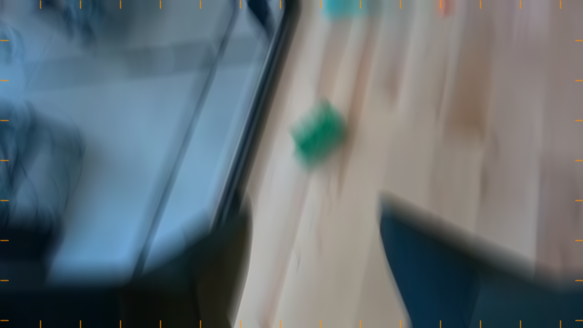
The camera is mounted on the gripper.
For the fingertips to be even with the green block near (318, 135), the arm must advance 0.255 metres.
